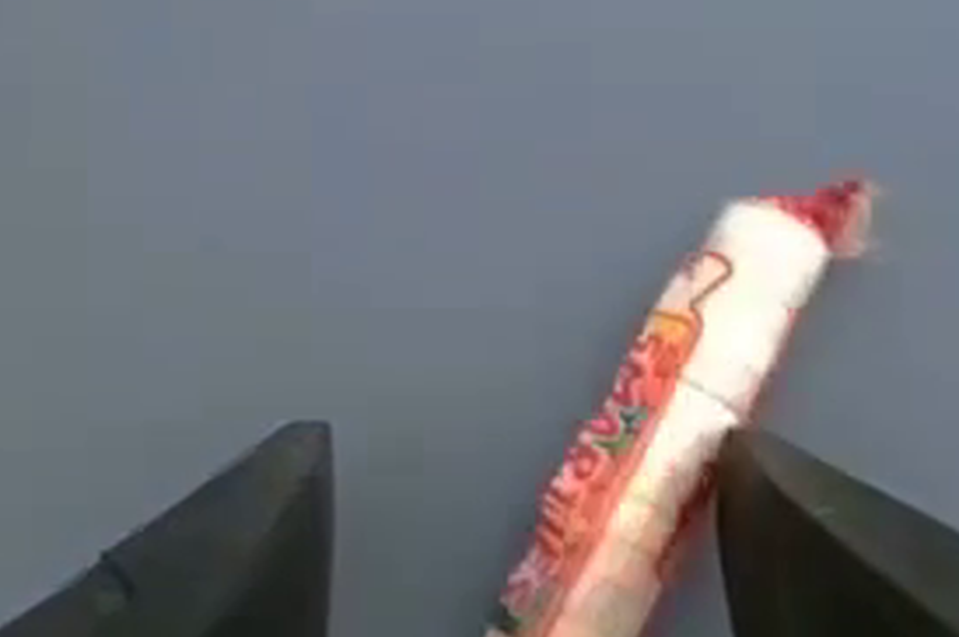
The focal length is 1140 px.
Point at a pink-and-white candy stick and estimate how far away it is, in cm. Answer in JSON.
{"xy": [628, 491], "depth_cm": 11.0}
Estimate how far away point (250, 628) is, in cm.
7.2
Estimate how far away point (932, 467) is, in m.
0.119
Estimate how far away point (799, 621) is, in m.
0.087
